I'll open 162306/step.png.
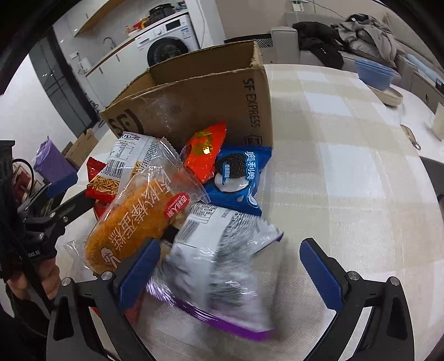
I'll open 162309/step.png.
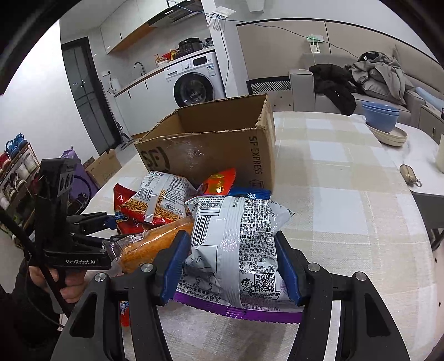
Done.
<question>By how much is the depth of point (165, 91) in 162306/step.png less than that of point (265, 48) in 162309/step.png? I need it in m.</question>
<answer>1.615</answer>
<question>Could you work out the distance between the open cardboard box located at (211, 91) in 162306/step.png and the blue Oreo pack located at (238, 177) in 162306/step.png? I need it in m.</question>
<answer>0.085</answer>
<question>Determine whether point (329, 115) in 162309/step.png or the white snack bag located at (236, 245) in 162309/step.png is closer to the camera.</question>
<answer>white snack bag located at (236, 245) in 162309/step.png</answer>
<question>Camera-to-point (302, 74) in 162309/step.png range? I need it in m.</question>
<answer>1.042</answer>
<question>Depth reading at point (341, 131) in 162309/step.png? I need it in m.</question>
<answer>0.378</answer>
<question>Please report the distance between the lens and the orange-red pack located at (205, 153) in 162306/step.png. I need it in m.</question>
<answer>0.153</answer>
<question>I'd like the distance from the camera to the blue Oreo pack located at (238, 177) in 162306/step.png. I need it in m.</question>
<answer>0.160</answer>
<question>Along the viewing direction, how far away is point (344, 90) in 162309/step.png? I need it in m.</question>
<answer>0.963</answer>
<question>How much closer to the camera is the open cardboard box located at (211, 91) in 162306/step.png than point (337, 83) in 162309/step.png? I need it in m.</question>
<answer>0.887</answer>
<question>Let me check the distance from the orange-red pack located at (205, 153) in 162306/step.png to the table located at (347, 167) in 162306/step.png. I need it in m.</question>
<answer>0.167</answer>
